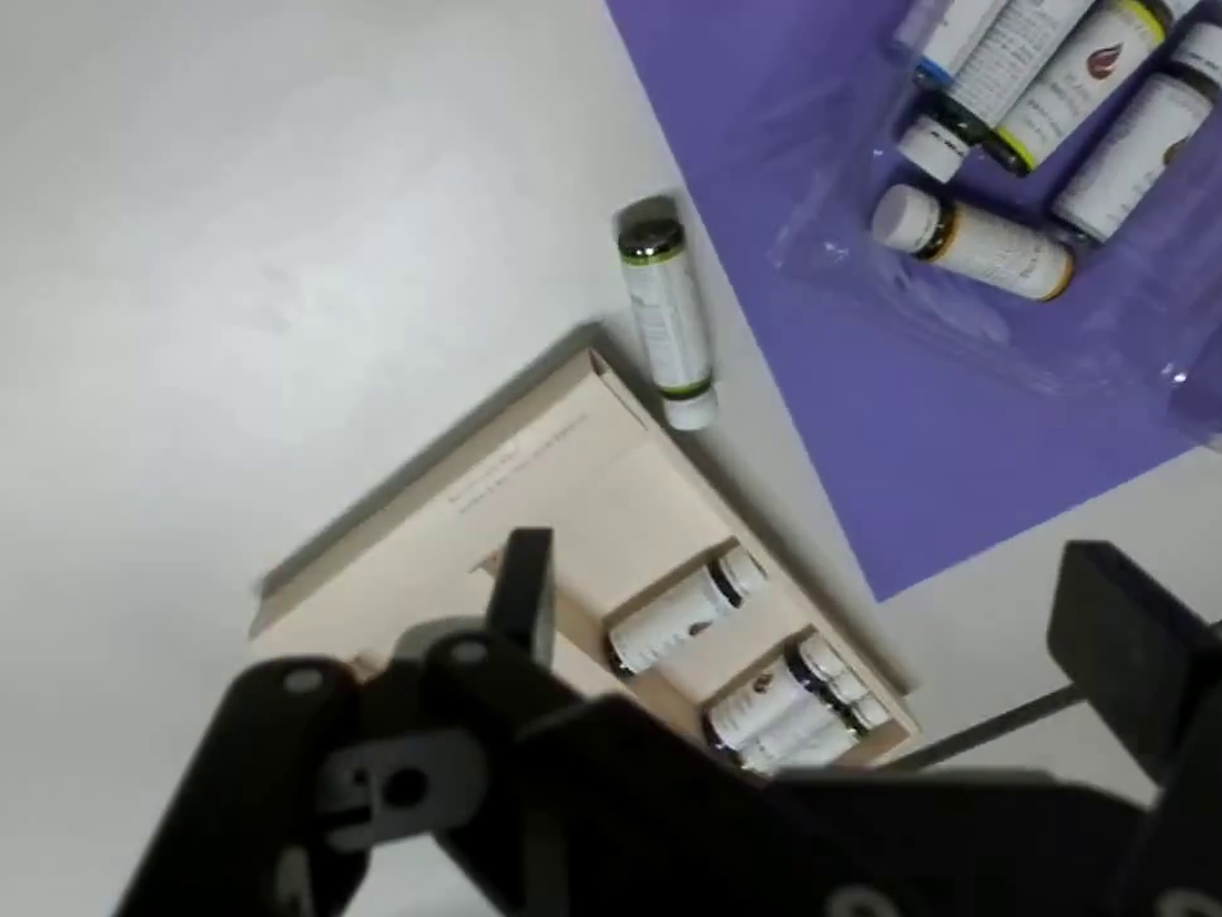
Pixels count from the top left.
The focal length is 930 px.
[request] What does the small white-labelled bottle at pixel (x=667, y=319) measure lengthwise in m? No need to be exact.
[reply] 0.09 metres.
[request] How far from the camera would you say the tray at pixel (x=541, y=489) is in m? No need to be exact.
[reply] 0.36 metres.
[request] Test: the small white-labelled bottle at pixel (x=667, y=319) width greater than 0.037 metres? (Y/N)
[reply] N.
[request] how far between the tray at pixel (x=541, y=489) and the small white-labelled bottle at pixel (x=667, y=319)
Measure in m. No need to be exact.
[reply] 0.08 metres.
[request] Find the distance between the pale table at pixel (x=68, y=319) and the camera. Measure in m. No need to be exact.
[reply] 0.32 metres.
